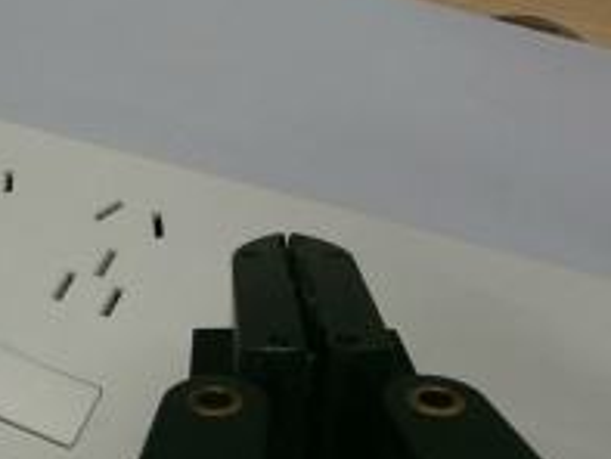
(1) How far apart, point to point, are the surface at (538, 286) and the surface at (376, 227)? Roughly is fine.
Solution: 37 millimeters.
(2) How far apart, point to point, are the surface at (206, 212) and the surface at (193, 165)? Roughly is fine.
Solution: 47 millimeters.
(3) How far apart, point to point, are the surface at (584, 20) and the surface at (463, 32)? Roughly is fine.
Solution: 70 millimeters.
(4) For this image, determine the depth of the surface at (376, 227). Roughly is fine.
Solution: 163 millimeters.
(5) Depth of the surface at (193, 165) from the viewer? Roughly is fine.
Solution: 207 millimeters.
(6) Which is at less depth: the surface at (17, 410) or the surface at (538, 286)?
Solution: The surface at (17, 410).
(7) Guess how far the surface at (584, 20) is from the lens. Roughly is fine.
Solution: 287 millimeters.
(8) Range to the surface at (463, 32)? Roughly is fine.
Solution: 248 millimeters.
